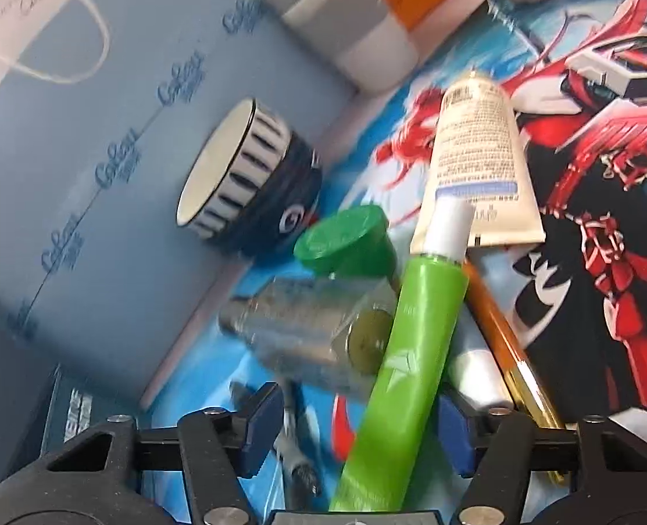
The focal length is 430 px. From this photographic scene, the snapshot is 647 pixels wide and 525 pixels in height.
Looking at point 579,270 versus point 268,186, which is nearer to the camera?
point 579,270

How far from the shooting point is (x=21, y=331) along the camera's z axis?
0.32 m

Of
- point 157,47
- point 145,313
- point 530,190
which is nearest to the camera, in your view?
point 530,190

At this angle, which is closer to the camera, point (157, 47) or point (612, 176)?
point (612, 176)

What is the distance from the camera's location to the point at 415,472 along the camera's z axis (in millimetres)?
148

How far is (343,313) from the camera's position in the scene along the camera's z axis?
0.17 metres

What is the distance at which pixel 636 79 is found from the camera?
6.68 inches

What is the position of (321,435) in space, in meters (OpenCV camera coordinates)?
(-0.002, 0.082, 0.196)

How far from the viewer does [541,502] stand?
0.348 feet

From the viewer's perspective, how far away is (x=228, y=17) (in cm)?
34.6

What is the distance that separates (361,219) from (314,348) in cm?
6.7

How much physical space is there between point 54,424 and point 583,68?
386mm

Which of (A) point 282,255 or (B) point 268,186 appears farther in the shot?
(A) point 282,255

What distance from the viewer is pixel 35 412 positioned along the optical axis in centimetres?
30.5

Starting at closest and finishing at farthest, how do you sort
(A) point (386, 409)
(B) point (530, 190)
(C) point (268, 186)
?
(A) point (386, 409)
(B) point (530, 190)
(C) point (268, 186)

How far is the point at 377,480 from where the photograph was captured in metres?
0.12

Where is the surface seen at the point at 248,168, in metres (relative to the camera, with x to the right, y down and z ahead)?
(-0.050, -0.062, 0.279)

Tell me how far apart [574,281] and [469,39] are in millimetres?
273

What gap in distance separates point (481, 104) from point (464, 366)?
0.14 metres

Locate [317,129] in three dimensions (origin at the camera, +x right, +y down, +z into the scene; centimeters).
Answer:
(-0.7, -13.1, 41.3)

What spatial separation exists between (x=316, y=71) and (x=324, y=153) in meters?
0.09

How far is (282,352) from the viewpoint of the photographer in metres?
0.19

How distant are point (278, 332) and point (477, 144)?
13.0 cm
